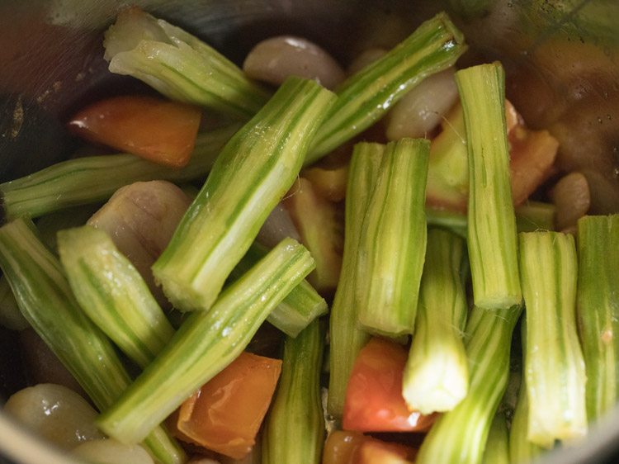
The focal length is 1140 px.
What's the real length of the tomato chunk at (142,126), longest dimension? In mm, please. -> approximately 38 mm
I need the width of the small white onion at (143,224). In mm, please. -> approximately 25 mm
